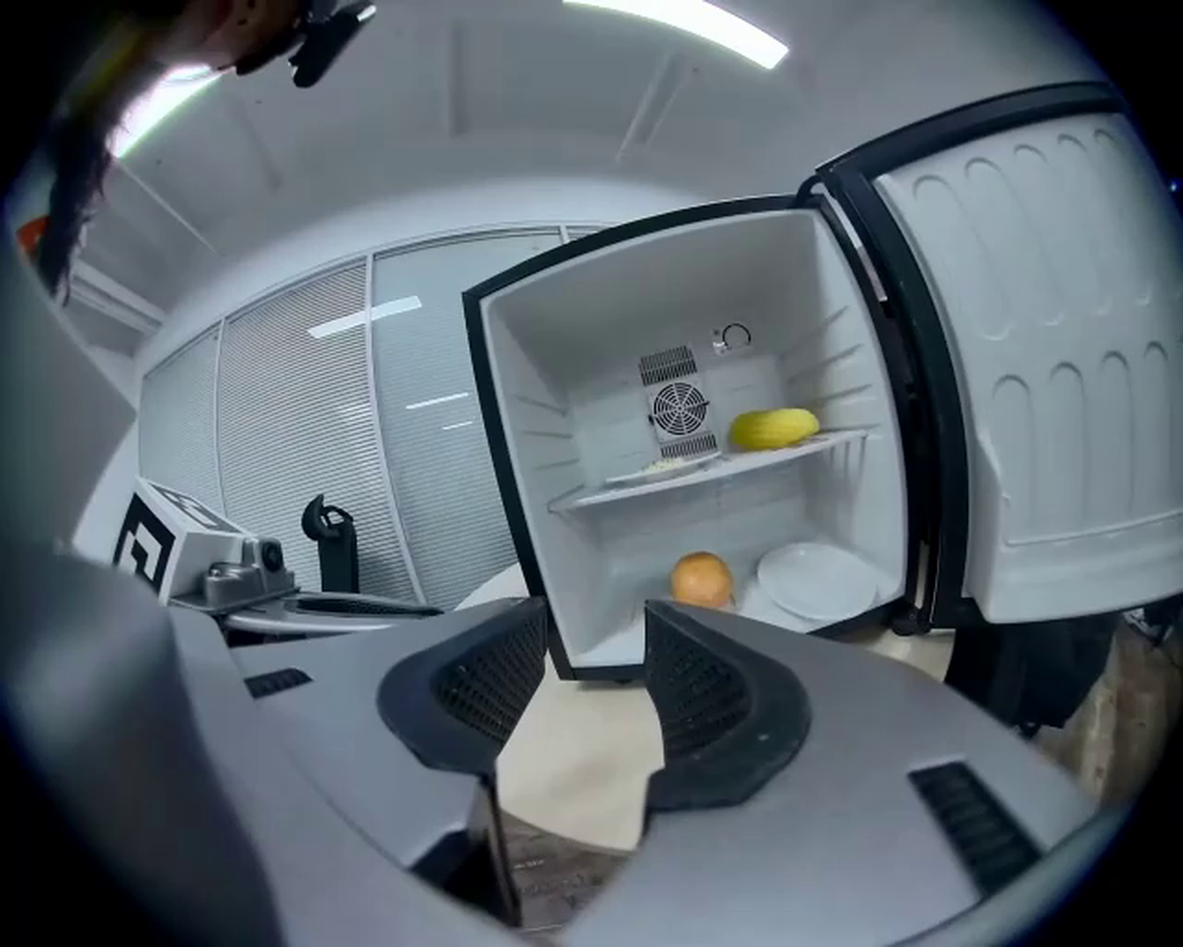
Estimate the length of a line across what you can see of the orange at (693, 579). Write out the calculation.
Actual span ≈ 6.6 cm
Endpoints: (671, 579), (731, 579)
Apparent span = 731 - 671 = 60 px
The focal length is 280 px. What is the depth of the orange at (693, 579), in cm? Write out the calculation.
Depth = focal length * actual span / apparent span = 280 * 6.6 / 60 = 30.8 cm
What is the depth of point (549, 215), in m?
1.365
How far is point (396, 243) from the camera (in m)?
1.108
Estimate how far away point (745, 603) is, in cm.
28.2
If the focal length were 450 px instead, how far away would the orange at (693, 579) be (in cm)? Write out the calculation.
Depth = focal length * actual span / apparent span = 450 * 6.6 / 60 = 49.5 cm
